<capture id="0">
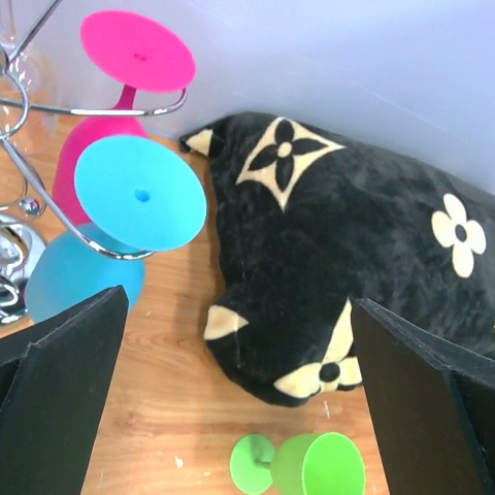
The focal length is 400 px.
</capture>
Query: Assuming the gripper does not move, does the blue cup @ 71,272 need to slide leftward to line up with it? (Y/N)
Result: N
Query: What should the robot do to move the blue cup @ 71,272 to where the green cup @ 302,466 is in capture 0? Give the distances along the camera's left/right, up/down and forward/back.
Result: right by 17.7 centimeters, then down by 20.1 centimeters, then forward by 12.8 centimeters
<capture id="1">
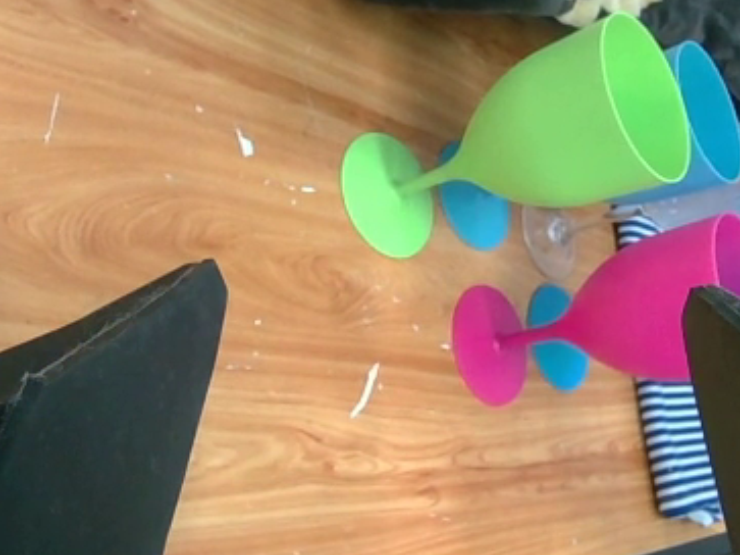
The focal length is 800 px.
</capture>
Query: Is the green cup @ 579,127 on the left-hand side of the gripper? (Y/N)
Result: N
